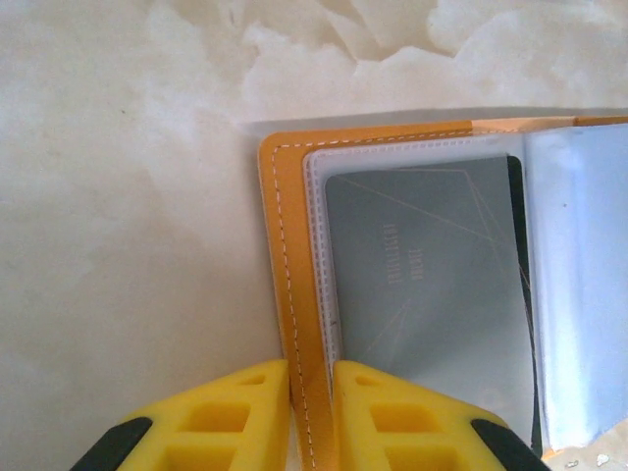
Input: Please report the distance between the lens and pixel (526, 390). Answer in millimeters. Roughly is fine.
Output: around 116 mm
Input: which one is more distant pixel (201, 390) or pixel (452, 308)
Output: pixel (452, 308)
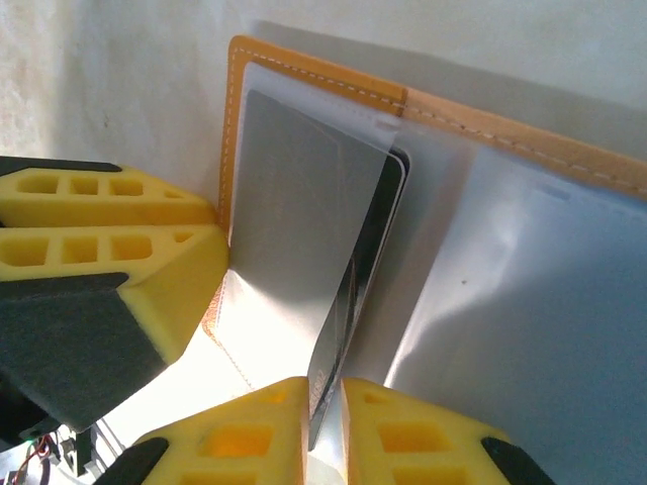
Input: Please report the distance between the lens and pixel (25, 78). Answer in millimeters. Roughly is fine.
Output: around 231 mm
Input: which one is more distant pixel (552, 361) or pixel (384, 311)
Output: pixel (384, 311)
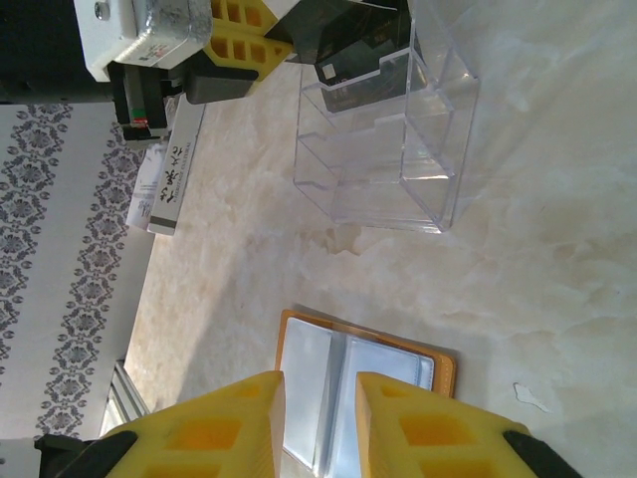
Input: Please report the distance between the lens and pixel (201, 183). Answer in millimeters. Roughly is fine.
Output: around 571 mm
Input: which one is more distant pixel (106, 374) or pixel (503, 194)
Output: pixel (106, 374)
